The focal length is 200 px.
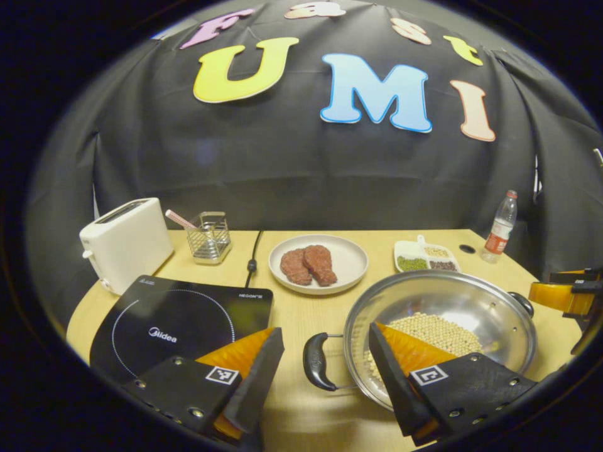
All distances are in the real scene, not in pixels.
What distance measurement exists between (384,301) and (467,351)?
0.167m

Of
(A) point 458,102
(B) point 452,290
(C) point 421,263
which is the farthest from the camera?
(A) point 458,102

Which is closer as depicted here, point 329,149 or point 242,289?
point 242,289

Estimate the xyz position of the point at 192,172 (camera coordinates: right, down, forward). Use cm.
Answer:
(-36.0, -19.7, 56.7)

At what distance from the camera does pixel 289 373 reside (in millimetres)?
198

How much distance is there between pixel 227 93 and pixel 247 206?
43.2cm

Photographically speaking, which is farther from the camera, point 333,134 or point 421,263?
point 333,134

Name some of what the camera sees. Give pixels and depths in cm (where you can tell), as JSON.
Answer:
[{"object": "white toaster", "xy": [127, 242]}, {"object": "steel pot", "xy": [478, 307], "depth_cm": 20.7}, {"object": "wire holder", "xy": [209, 235]}, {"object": "black induction cooktop", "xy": [176, 326], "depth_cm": 20.3}]

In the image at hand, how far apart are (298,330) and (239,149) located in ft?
1.808

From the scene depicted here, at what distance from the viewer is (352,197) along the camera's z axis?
619mm

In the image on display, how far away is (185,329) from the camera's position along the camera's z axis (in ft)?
0.663

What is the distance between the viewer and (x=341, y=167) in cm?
58.1

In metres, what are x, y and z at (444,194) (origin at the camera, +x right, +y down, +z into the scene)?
(0.517, -0.135, 0.592)

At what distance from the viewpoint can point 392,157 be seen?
22.00 inches

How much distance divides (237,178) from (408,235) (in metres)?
0.584

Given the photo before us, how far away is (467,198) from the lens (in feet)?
1.925

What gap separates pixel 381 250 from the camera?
1.647ft

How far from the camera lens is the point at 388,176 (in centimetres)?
58.5
